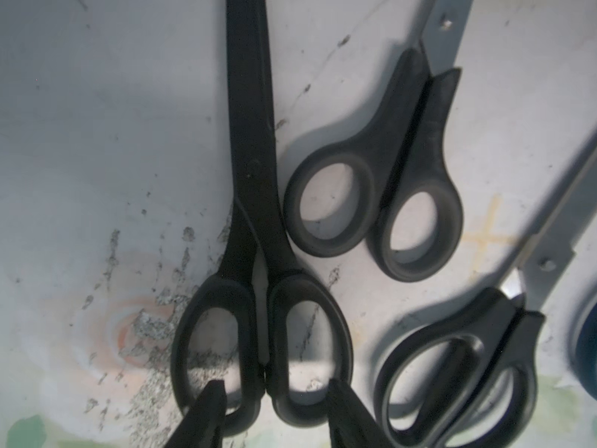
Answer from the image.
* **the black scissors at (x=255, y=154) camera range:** 3.3 inches.
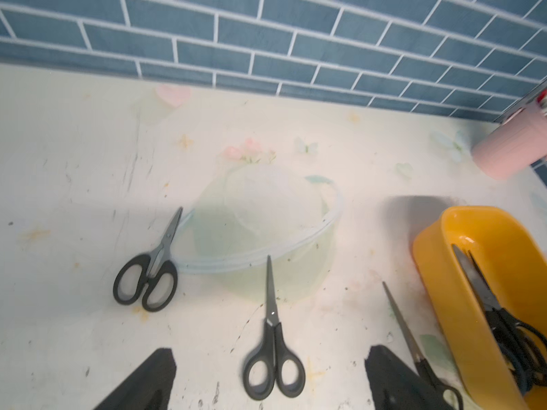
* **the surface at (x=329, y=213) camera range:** 13.3 inches.
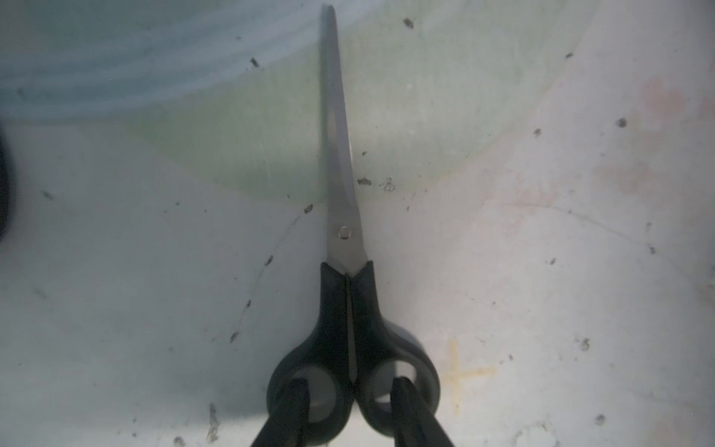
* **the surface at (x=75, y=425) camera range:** 3.8 inches.
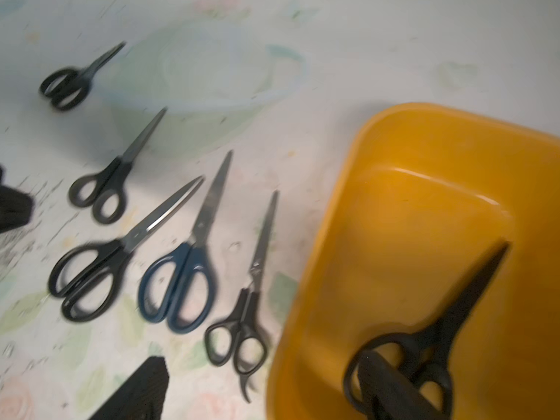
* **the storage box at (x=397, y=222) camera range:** 9.2 inches.
